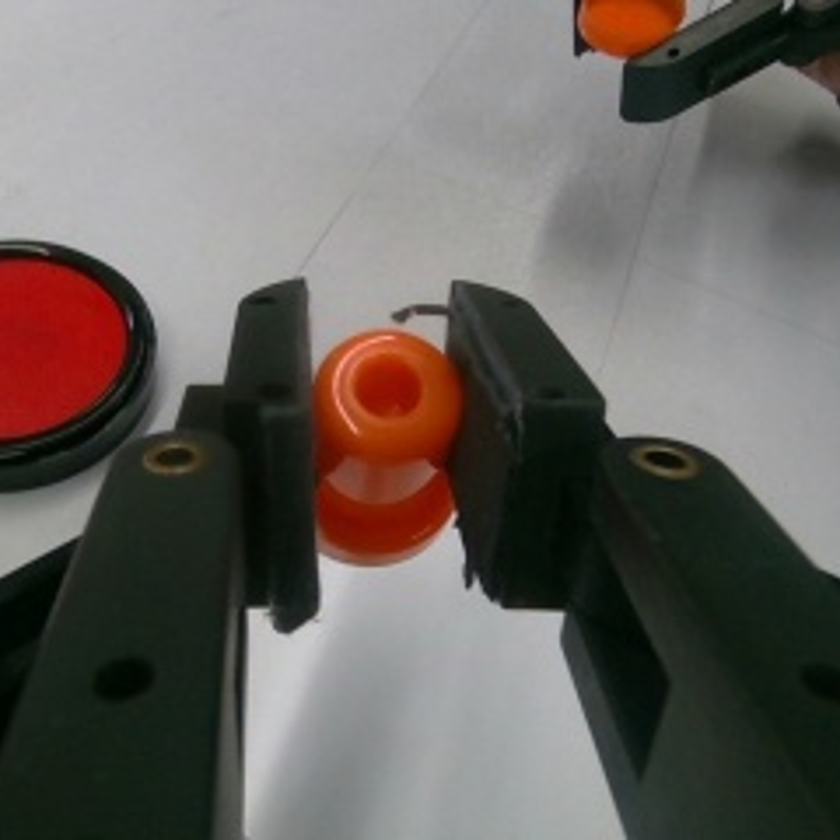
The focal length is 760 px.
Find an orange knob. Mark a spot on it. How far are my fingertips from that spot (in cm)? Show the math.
Where the fingertips would meet: at (359, 387), depth ≈ 10.8 cm
Orange knob: at (390, 400), depth ≈ 9.9 cm
Forward = object depth − fingertip depth = 9.9 − 10.8 = -0.9 cm
Right of the fingertips ≈ 0.4 cm
Down from the fingertips ≈ 0.2 cm
Total distance = √(forward² + right² + down²) = √((-0.9)² + 0.4² + 0.2²) = 1.0 cm
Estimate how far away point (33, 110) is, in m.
0.249
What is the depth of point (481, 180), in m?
0.262
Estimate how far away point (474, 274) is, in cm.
23.5
